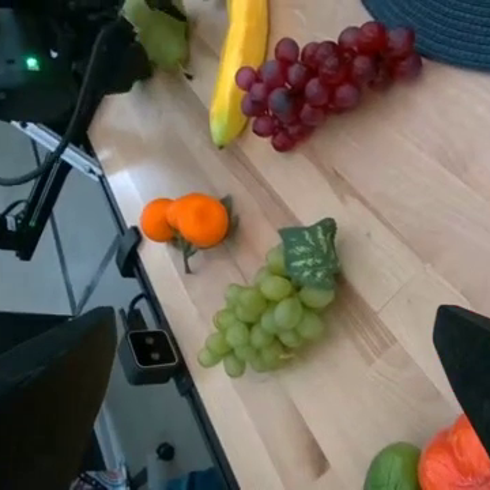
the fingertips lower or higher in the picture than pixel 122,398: Higher
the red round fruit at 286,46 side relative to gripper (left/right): Right
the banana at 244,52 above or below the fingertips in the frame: Above
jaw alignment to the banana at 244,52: 0.0 centimeters to the left; 8.1 centimeters up
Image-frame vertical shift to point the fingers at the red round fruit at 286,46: Up
